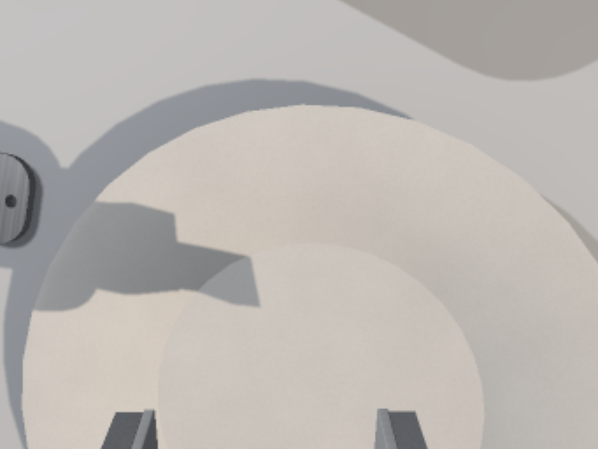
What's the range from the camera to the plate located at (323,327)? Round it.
17 cm
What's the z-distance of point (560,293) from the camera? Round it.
15 cm
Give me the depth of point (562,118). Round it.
16 cm
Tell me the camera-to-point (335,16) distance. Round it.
16 cm
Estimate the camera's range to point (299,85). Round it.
17 cm
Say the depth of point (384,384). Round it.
16 cm
